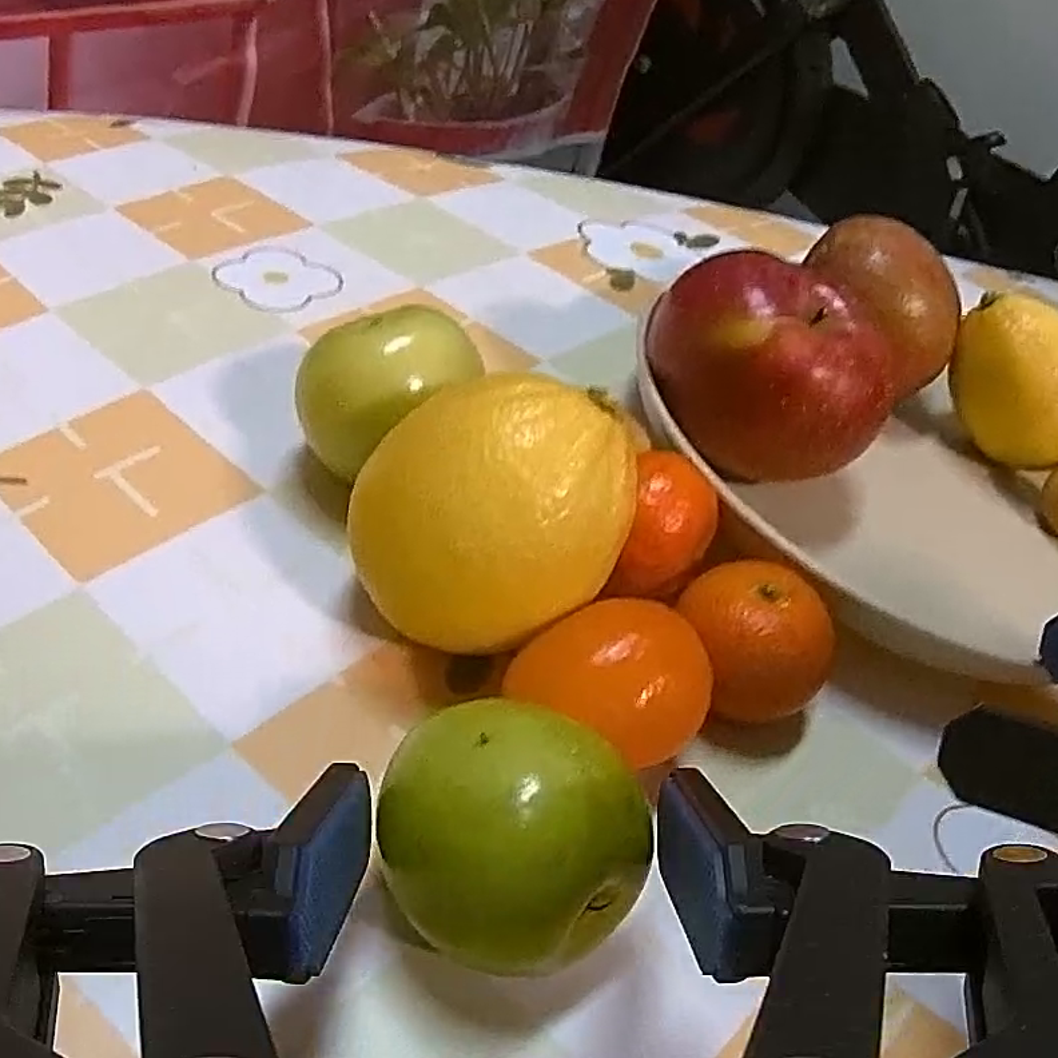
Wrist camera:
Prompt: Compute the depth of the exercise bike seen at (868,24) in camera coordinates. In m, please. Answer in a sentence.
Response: Measured from the camera, the exercise bike seen at (868,24) is 1.028 m away.

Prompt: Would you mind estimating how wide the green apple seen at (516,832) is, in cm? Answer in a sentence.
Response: The physical width of the green apple seen at (516,832) comes out to 4.1 cm.

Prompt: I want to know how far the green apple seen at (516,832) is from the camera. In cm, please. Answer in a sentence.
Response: The depth of the green apple seen at (516,832) is 12.9 cm.

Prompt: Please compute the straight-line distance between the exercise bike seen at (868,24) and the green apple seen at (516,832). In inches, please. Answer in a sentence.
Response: The green apple seen at (516,832) lies at a distance from the exercise bike seen at (868,24) of about 47.2 in.

